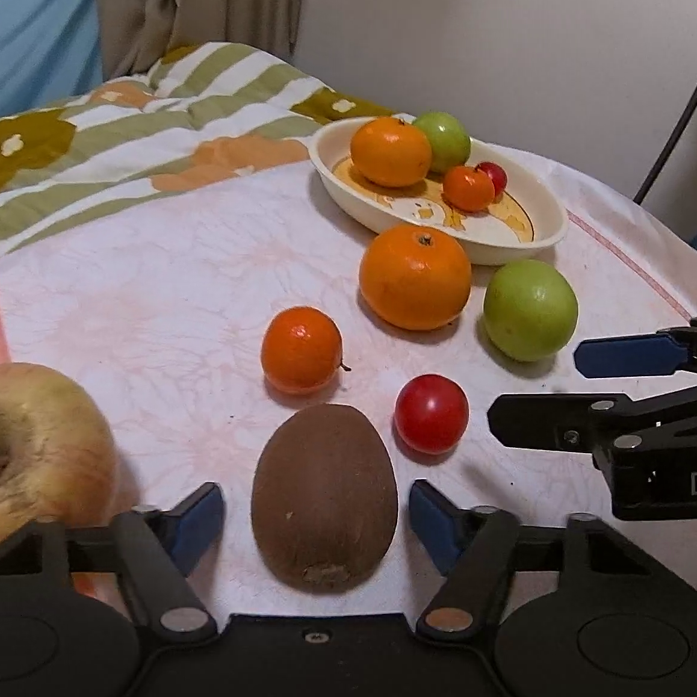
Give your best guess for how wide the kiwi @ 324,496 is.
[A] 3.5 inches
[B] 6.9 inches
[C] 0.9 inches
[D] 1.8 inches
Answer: D
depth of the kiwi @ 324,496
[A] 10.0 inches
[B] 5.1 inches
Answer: B
